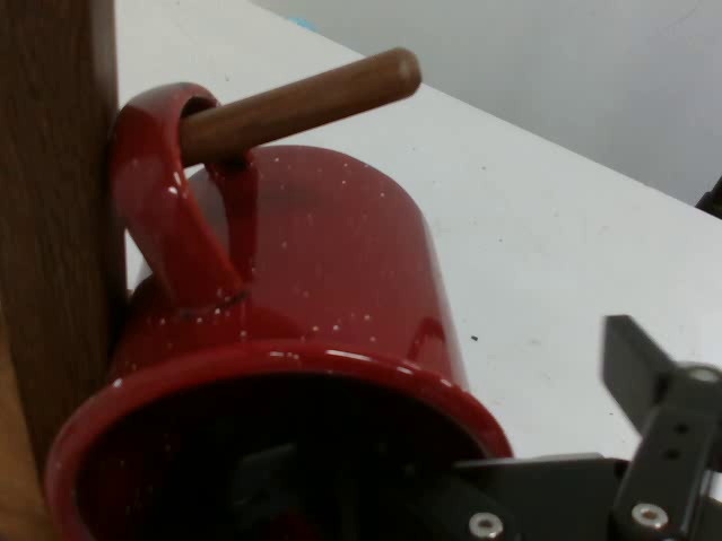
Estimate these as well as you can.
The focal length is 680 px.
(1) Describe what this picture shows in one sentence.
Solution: A red mug hangs by its handle from a wooden peg on a dark wooden post, above a white surface, with part of a black gripper at the lower right.
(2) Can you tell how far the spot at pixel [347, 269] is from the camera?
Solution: Somewhere near 14.6 cm.
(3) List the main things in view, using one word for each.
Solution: Mug, peg, post, surface, gripper
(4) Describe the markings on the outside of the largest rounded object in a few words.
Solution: Small, scattered white specks
